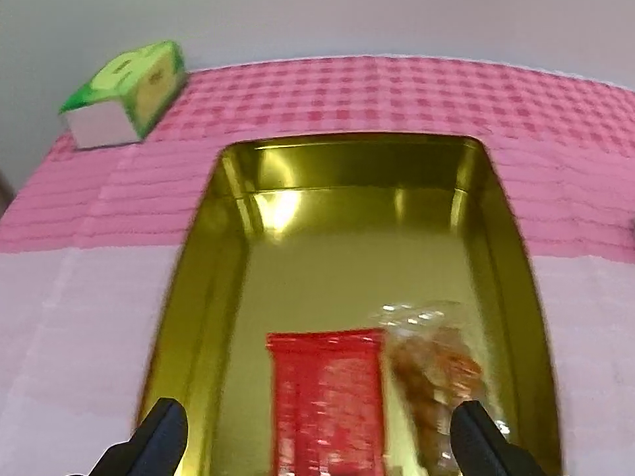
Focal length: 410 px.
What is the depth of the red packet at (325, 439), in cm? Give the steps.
Physical size ≈ 5.2 cm
Edges: (272, 439), (385, 439)
Size in pixels = 385 - 272 = 113 px
Distance from the camera = focal length · physical size / size in pixels = 410 · 5.2 / 113 = 18.9 cm
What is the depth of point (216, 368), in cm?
21.4
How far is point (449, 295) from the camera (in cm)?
22.5
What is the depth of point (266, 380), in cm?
20.9
